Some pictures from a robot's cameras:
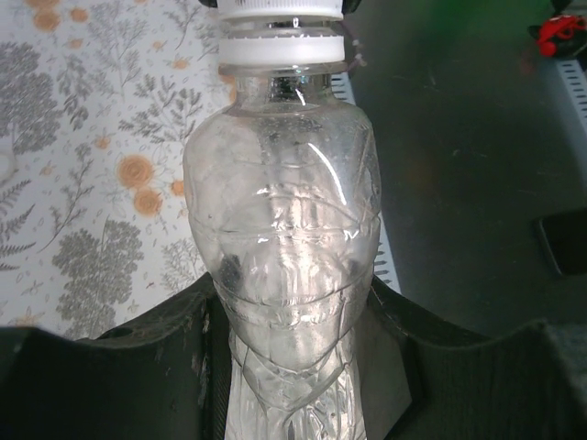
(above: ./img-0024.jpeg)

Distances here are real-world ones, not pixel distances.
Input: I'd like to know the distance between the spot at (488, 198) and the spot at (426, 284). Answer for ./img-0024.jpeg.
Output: About 14.8 centimeters
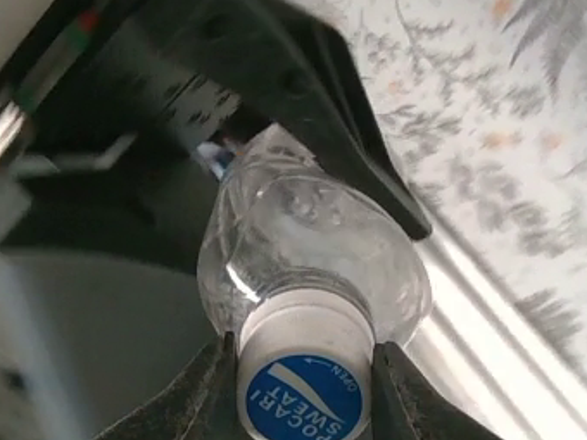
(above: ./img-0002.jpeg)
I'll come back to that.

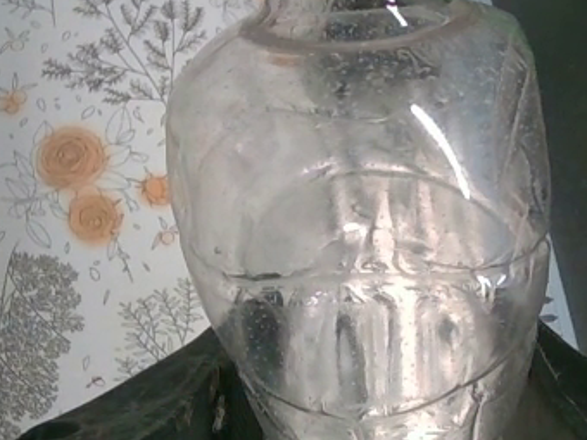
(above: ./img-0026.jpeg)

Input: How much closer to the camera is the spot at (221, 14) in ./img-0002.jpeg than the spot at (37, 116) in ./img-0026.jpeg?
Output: 27.2 centimeters
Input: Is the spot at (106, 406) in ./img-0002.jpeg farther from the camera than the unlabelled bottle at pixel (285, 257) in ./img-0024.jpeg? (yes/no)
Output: Yes
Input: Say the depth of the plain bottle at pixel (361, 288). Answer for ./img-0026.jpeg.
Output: About 8.1 centimeters
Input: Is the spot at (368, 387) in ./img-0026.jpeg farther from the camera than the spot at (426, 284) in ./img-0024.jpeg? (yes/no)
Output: No
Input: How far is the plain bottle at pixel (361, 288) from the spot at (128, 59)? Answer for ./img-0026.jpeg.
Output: About 39.2 centimeters
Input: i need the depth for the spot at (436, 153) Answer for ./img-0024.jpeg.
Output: About 47.0 centimeters
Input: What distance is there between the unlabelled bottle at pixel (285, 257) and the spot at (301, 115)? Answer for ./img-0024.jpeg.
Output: About 3.3 centimeters
